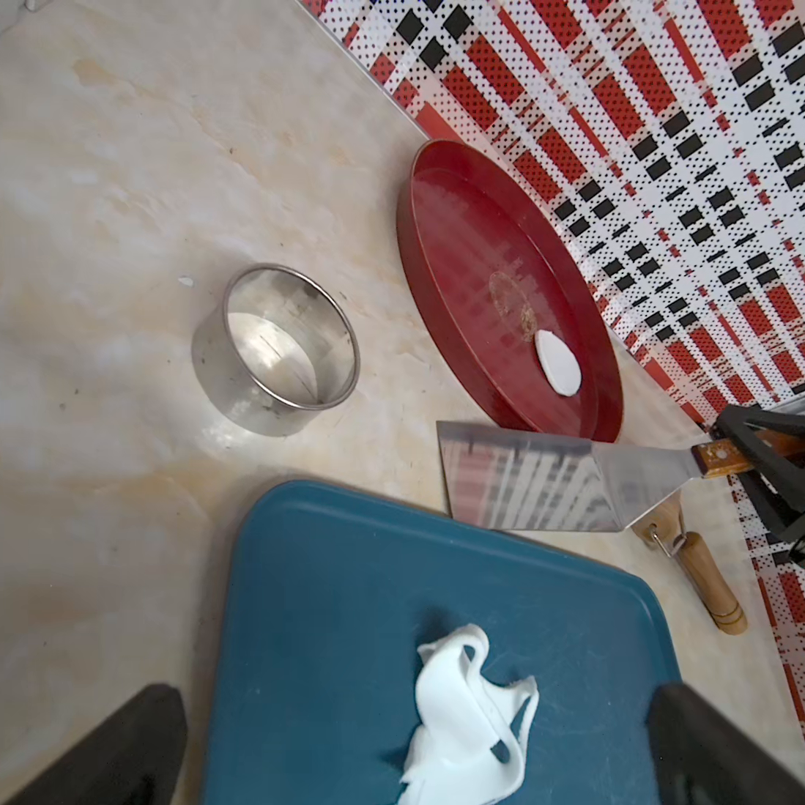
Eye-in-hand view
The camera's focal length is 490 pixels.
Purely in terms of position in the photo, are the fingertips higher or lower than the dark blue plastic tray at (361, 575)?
Lower.
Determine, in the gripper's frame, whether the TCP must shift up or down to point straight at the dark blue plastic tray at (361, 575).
Down.
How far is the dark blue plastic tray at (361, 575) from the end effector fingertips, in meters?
Around 0.141 metres.
